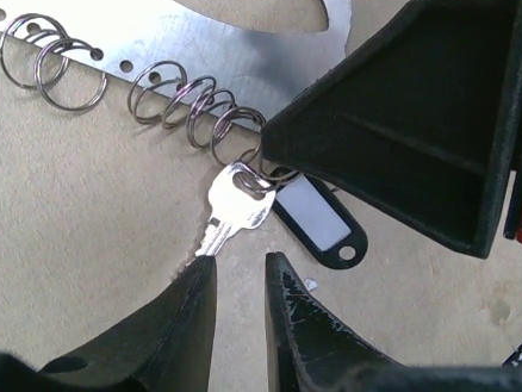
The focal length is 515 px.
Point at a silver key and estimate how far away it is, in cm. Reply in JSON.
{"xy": [236, 212], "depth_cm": 18.8}
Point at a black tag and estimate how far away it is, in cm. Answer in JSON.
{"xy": [316, 226], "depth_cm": 19.7}
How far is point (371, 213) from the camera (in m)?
0.22
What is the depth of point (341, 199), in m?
0.21
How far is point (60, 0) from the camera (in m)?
0.17
